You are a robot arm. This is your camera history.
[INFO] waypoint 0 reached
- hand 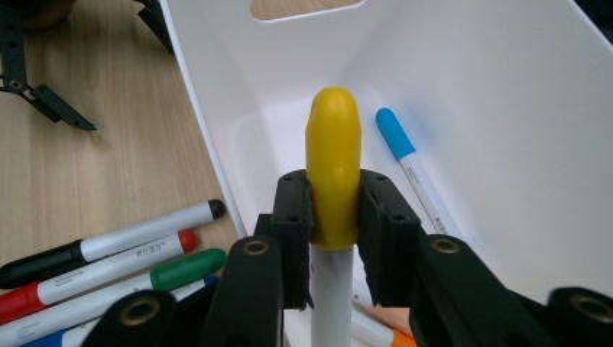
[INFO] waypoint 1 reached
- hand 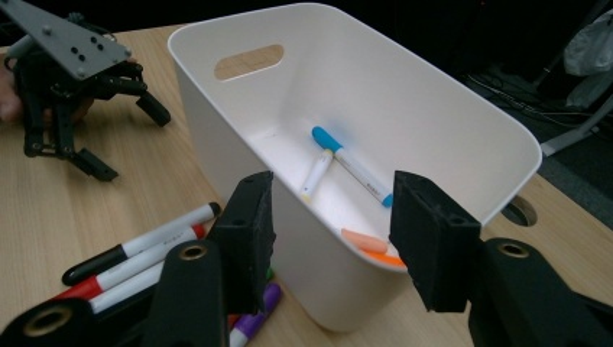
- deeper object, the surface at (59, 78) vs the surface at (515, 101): surface at (515, 101)
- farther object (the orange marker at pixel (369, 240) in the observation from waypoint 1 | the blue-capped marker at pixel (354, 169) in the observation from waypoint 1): blue-capped marker
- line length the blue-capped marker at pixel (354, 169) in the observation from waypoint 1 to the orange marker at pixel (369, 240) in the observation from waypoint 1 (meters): 0.086
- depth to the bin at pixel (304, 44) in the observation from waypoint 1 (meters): 0.345
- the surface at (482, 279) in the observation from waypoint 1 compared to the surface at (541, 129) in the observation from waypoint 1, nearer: surface at (482, 279) in the observation from waypoint 1
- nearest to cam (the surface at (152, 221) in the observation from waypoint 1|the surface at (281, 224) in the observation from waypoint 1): surface at (281, 224) in the observation from waypoint 1
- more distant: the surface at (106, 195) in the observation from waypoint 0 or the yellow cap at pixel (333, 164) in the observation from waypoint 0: surface at (106, 195) in the observation from waypoint 0
